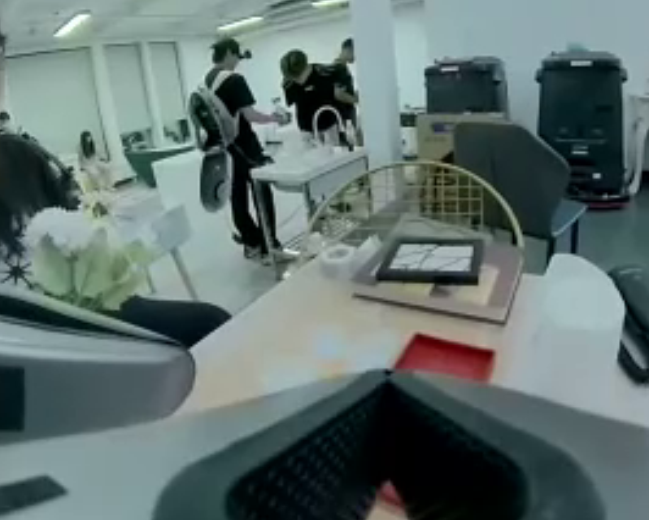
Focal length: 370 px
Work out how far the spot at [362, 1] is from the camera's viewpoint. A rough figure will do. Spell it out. two hundred fifteen centimetres
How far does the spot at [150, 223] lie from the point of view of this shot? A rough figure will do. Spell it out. one hundred eighty-one centimetres
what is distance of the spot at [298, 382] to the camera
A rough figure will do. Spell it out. forty-four centimetres
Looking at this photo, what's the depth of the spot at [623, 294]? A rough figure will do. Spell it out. thirty-six centimetres
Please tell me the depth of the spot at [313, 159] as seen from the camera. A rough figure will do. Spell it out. two hundred twenty-four centimetres
